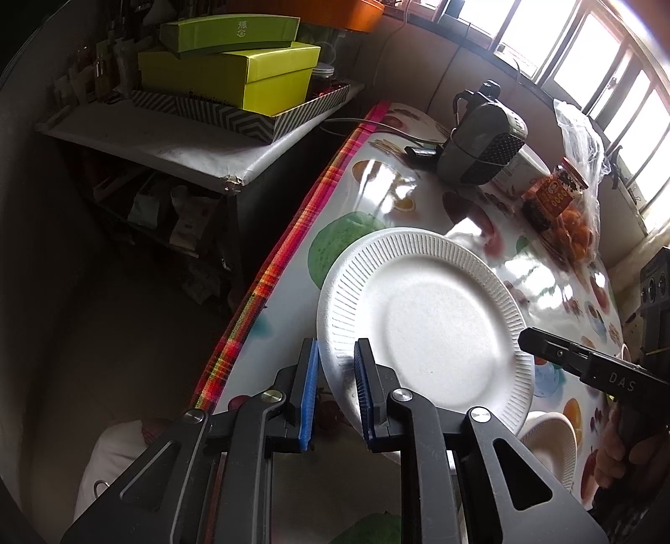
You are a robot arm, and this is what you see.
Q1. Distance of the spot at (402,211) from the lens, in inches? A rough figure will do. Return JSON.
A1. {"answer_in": 10}

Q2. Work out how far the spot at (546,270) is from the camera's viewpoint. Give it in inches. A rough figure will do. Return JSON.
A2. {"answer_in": 11}

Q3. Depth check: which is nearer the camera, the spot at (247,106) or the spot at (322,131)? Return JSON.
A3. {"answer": "spot at (247,106)"}

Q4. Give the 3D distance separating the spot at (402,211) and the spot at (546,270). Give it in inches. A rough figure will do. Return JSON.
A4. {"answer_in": 10}

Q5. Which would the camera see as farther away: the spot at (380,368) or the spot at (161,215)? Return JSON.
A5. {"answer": "spot at (161,215)"}

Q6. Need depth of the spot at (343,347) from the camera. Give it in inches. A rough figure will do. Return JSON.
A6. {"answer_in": 5}

